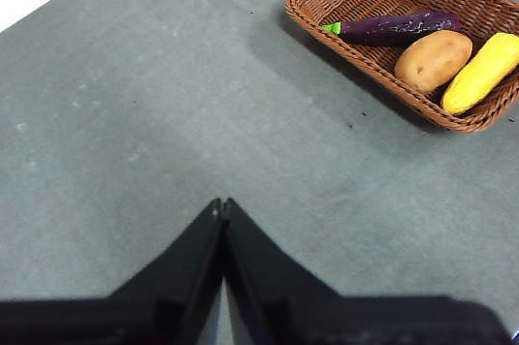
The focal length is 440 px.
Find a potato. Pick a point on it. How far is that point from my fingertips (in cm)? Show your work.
Where the fingertips would meet: at (222, 212), depth ≈ 13.3 cm
Potato: at (436, 57), depth ≈ 50.6 cm
Forward = object depth − fingertip depth = 50.6 − 13.3 = 37.3 cm
Right of the fingertips ≈ 24.4 cm
Down from the fingertips ≈ -10.3 cm
Distance = √(forward² + right² + down²) = √(37.3² + 24.4² + (-10.3)²) = 45.7 cm
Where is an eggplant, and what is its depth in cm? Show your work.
Position in the image: (388, 30)
Opposite edges: (391, 16), (393, 45)
Size in the image = √((393 − 391)² + (45 − 16)²) = 29 px
Physical size ≈ 3.7 cm
Distance = focal length × physical size ÷ size in the image = 440 × 3.7 ÷ 29 = 56.1 cm
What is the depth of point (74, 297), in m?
0.495
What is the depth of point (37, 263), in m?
0.524
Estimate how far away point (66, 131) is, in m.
0.620
